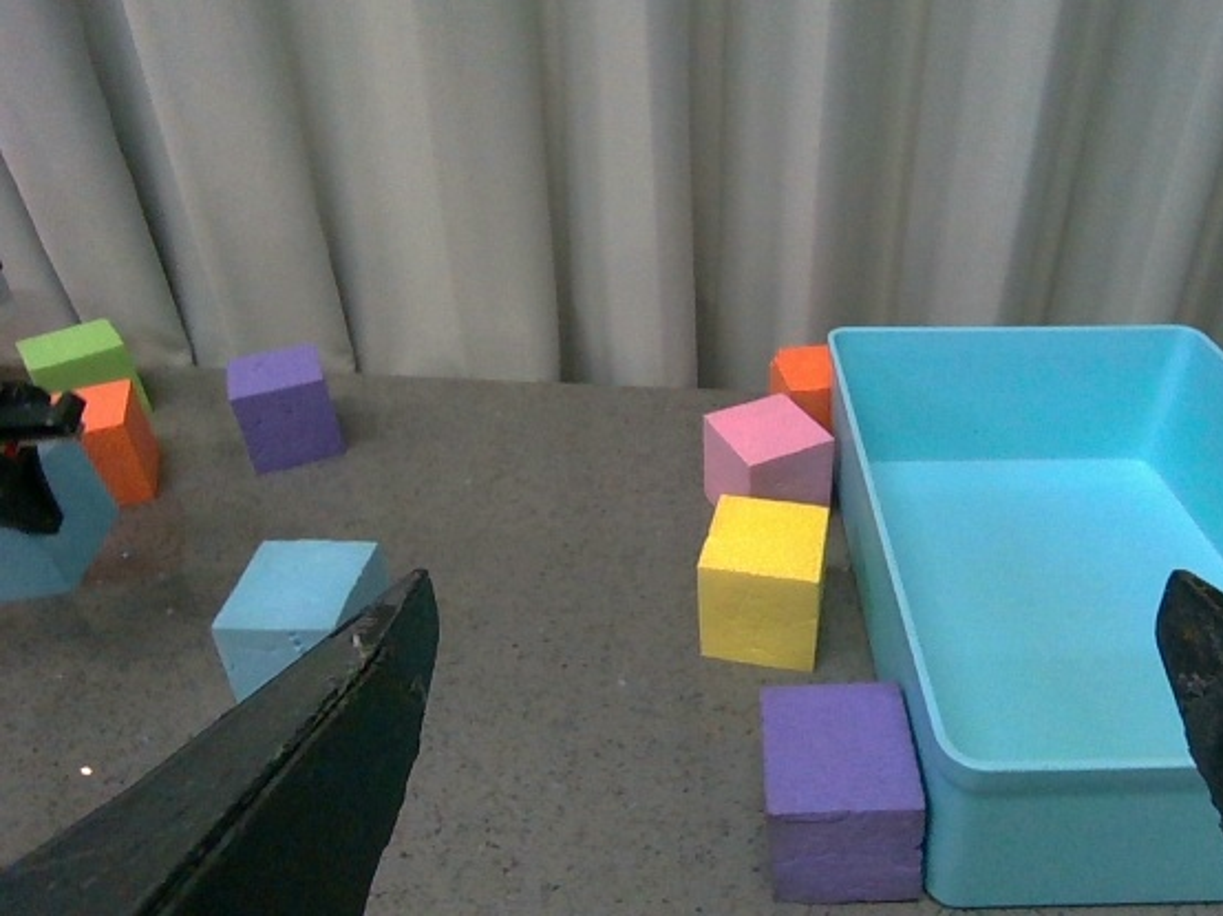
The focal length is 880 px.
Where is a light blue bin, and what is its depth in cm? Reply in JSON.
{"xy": [1032, 473], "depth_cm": 60.0}
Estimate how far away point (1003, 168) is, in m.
0.611
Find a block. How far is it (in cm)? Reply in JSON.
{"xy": [846, 806], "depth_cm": 32.1}
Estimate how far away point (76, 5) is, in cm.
60.0
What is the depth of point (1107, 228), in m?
0.667
